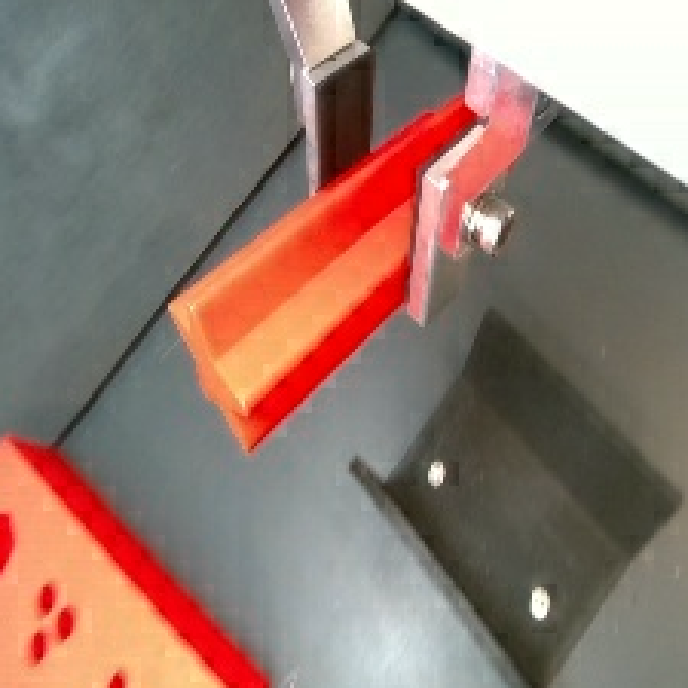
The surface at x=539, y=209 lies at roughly 12.8 inches from the camera.
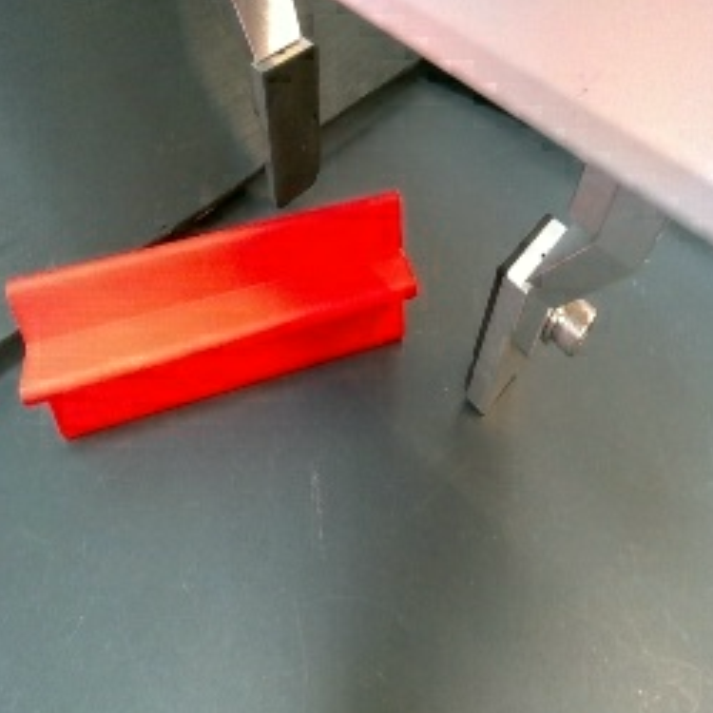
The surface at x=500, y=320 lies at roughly 4.3 inches from the camera.
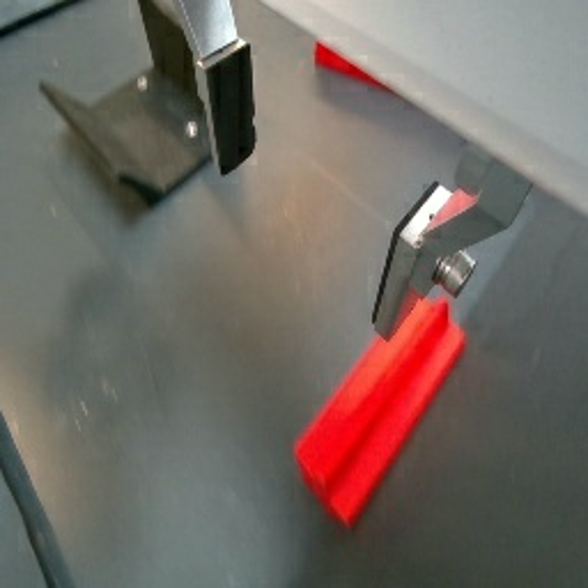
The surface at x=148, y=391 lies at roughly 8.2 inches from the camera.
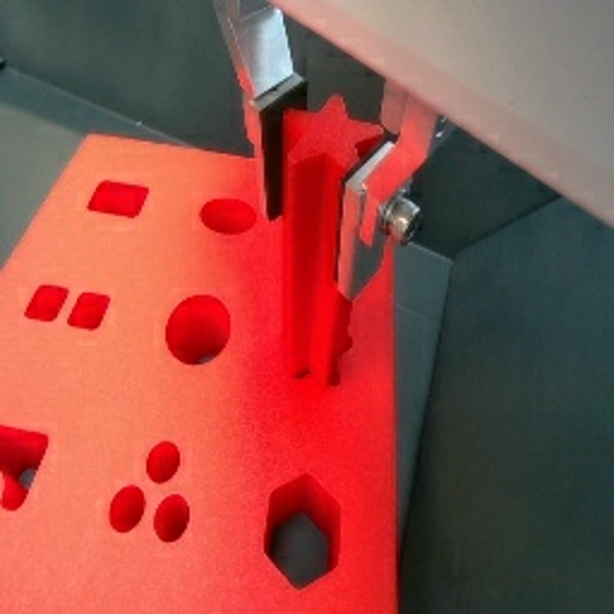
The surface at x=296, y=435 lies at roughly 7.2 inches from the camera.
